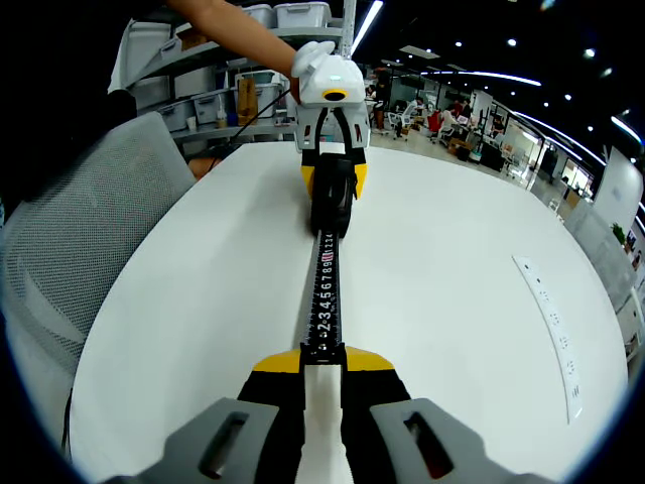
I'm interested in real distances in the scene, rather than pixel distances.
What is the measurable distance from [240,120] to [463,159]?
13.914 feet

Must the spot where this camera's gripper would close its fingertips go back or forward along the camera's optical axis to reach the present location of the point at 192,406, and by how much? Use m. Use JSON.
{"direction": "back", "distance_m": 0.022}

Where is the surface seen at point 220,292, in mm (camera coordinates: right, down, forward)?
(-103, 42, 185)

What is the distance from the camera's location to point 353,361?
0.089 metres

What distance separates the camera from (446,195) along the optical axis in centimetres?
38.0

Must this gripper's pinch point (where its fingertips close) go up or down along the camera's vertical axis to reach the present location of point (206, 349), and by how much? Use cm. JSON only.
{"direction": "down", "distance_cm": 2.1}

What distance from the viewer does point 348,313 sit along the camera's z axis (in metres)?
0.181

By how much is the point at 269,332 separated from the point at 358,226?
174 millimetres

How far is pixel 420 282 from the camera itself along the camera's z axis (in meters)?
0.211

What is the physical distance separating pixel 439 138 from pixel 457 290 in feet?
16.852

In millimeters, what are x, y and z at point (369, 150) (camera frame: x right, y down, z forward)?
(118, -273, 535)

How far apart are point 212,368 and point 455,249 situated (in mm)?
309

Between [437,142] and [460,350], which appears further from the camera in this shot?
[437,142]

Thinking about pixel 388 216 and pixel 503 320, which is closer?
pixel 503 320

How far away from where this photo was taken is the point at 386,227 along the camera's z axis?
0.278 m

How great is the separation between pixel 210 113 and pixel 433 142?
471.2 cm

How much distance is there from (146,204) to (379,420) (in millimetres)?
405

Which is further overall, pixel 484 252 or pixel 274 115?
pixel 274 115

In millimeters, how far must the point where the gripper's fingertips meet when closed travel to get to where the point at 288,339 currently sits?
49

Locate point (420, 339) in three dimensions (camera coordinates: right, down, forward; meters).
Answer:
(0.083, 0.079, 0.163)

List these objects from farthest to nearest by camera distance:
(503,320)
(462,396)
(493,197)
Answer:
(493,197), (503,320), (462,396)

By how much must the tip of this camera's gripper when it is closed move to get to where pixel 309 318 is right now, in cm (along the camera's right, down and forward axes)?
(-1.5, -1.7, 1.0)

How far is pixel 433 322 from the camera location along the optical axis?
176 millimetres

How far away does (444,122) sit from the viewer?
364.5cm

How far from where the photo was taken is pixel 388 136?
3.775 meters

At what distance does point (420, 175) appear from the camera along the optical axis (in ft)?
1.438

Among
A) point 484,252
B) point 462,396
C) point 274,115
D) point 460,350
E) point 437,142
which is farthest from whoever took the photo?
point 437,142
